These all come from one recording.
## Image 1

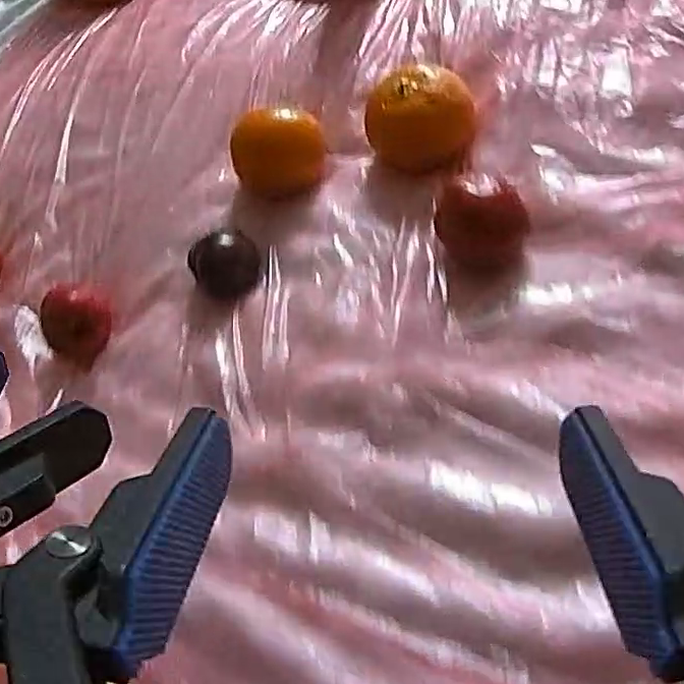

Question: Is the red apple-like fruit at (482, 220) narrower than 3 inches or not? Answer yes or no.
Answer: Yes

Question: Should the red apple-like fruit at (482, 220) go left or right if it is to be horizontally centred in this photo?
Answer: Left

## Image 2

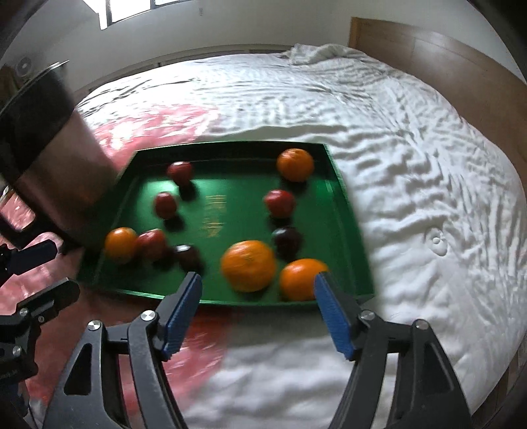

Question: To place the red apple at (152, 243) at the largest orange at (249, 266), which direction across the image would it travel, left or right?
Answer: Right

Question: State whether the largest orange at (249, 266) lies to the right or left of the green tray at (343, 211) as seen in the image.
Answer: Left

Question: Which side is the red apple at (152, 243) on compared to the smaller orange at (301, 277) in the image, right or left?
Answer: Left

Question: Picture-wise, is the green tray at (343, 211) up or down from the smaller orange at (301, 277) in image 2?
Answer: Up

